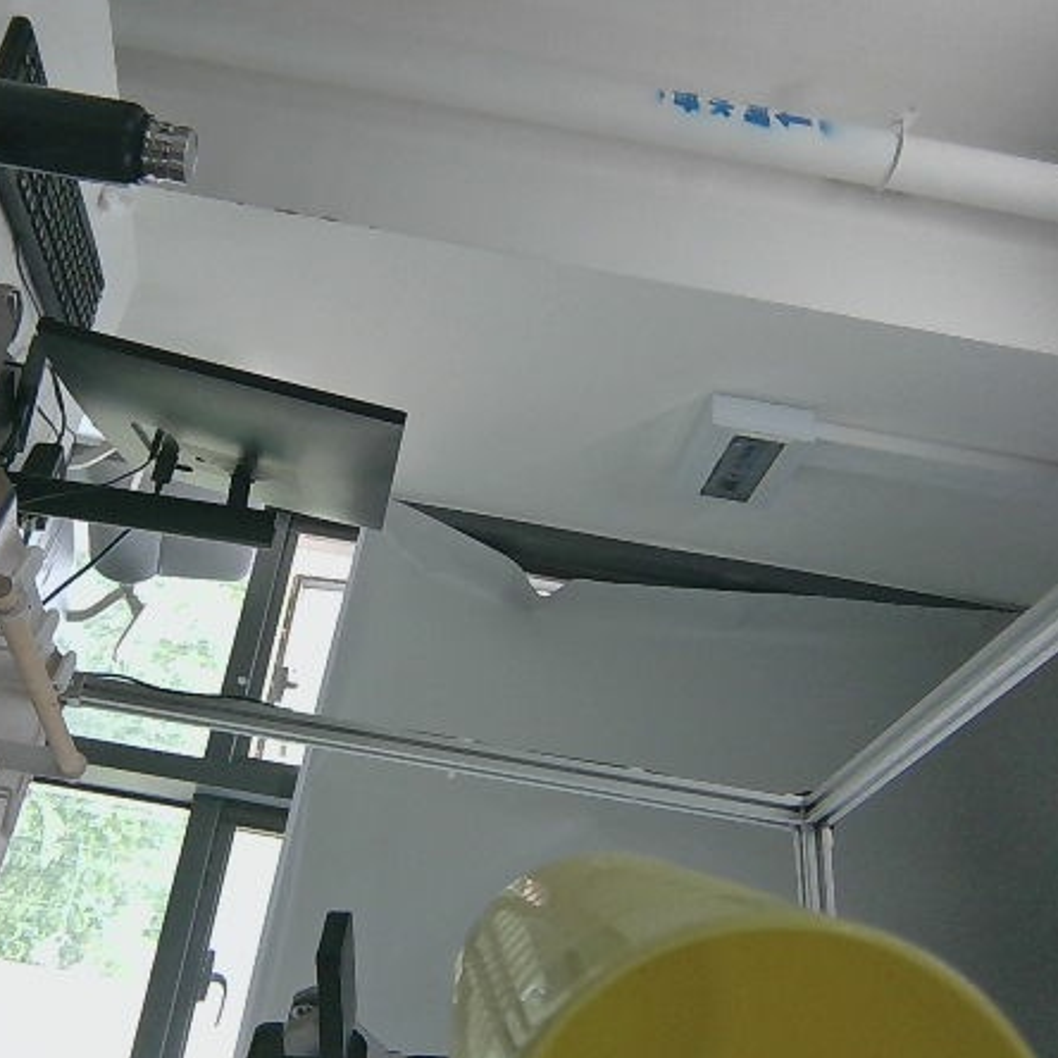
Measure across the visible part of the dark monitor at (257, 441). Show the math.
Physical size ≈ 31.6 cm
Edges: (72, 393), (393, 477)
Size in pixels = sqrt((393 - 72)^2 + (477 - 393)^2) = 332 px
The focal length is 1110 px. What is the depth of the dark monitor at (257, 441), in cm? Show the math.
Depth = focal length * physical size / size in pixels = 1110 * 31.6 / 332 = 105.7 cm
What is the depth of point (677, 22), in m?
2.52
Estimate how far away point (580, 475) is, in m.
2.87
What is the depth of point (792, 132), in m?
2.33
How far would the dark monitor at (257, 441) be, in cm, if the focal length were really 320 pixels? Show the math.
Depth = focal length * physical size / size in pixels = 320 * 31.6 / 332 = 30.5 cm
